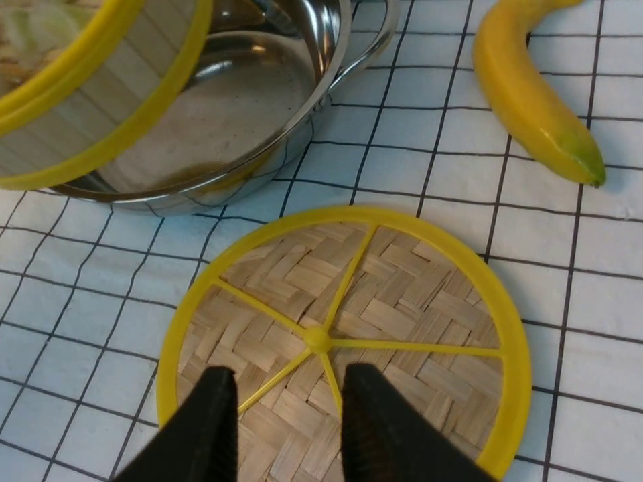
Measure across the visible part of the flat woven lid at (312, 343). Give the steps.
Actual size ≈ 21.9 cm
Edge pixels: (163, 343), (527, 343)
Apparent size = 527 − 163 = 364 px
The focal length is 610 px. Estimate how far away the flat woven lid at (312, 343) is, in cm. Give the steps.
Depth = focal length × actual size ÷ apparent size = 610 × 21.9 ÷ 364 = 36.7 cm
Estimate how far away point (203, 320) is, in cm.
39.5
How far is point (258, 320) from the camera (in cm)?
38.0
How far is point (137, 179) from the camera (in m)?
0.49
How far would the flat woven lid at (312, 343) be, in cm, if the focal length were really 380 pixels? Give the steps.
Depth = focal length × actual size ÷ apparent size = 380 × 21.9 ÷ 364 = 22.9 cm
